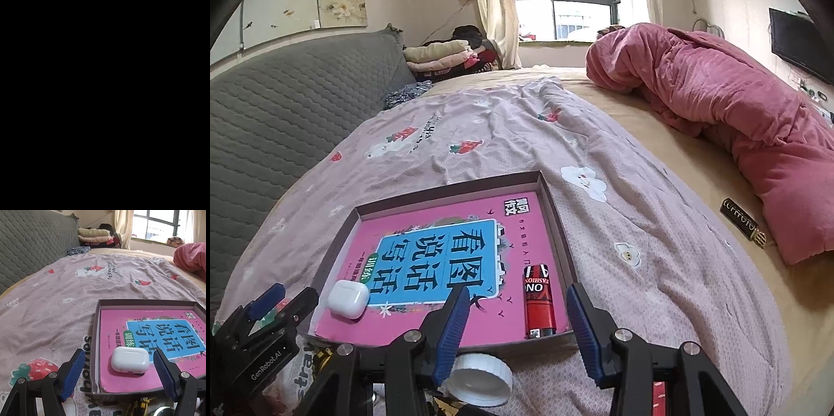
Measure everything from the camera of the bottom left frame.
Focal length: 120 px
Which sits further from the lens, the yellow-black tape measure seen at [138, 411] or the white earbud case seen at [129, 360]? Format: JSON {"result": "white earbud case"}
Compute the real length of the white earbud case seen at [129, 360]. [inches] Format: JSON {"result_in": 2.3}
